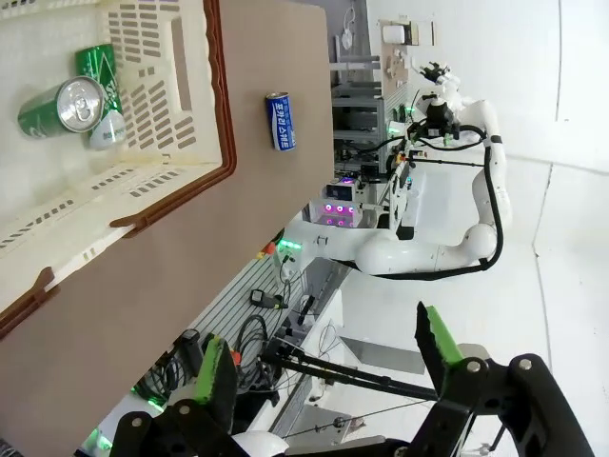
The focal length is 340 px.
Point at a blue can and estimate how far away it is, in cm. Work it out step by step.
Location: (278, 120)
Edge pixels: (268, 123), (292, 120)
Size in the image = √((292 − 268)² + (123 − 120)²) = 24 px
True size ≈ 5.6 cm
Depth = focal length × true size ÷ size in the image = 340 × 5.6 ÷ 24 = 79.3 cm
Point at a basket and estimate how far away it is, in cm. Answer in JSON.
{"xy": [224, 114], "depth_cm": 33.5}
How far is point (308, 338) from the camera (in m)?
1.34
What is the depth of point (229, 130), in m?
0.35
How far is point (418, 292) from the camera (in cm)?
397.8
